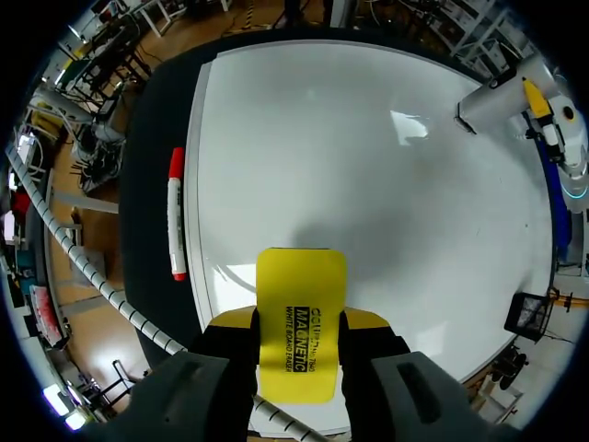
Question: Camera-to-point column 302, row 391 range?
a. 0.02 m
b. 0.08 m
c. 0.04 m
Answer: b

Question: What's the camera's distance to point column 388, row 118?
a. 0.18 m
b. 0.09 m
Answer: a

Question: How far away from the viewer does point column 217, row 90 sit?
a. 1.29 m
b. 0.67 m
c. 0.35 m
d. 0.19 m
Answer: d

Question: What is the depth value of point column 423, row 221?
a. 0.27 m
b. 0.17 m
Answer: b

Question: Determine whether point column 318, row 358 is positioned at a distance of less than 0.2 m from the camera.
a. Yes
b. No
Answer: a

